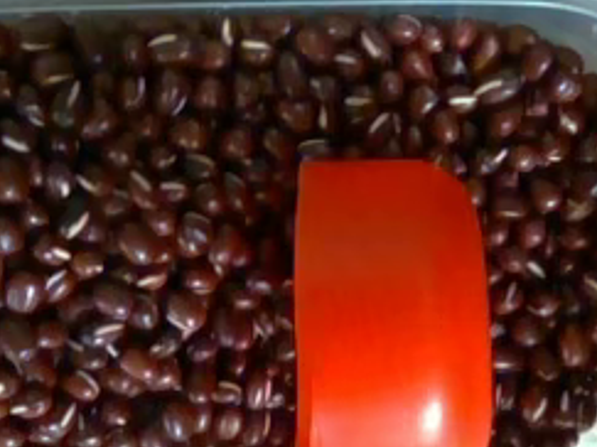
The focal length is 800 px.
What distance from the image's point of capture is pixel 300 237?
122 mm

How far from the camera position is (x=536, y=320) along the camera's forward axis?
14.9 centimetres

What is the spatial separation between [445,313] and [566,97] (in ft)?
0.15

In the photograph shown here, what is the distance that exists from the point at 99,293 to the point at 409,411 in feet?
0.18

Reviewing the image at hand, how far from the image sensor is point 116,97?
0.13 m

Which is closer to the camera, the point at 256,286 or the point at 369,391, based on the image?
the point at 369,391

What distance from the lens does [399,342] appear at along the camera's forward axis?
0.11 metres

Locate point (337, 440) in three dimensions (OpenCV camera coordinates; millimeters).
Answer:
(6, 32, 114)

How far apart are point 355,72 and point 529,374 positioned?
0.07 meters

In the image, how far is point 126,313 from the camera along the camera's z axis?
0.447 ft

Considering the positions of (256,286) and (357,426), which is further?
(256,286)

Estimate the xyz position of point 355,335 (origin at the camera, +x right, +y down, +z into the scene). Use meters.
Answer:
(0.008, 0.016, 0.115)

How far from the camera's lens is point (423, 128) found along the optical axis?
0.14 metres

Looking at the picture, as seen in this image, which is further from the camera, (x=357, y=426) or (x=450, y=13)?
(x=450, y=13)

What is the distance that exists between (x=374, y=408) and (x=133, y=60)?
67 mm

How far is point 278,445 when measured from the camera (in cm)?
14.6

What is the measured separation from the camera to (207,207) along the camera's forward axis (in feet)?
0.44

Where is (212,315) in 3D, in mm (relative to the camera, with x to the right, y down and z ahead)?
(-15, 16, 140)

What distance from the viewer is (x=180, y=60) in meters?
0.13

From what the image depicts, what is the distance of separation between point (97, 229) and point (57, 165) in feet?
0.04

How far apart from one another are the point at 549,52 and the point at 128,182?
2.93 inches
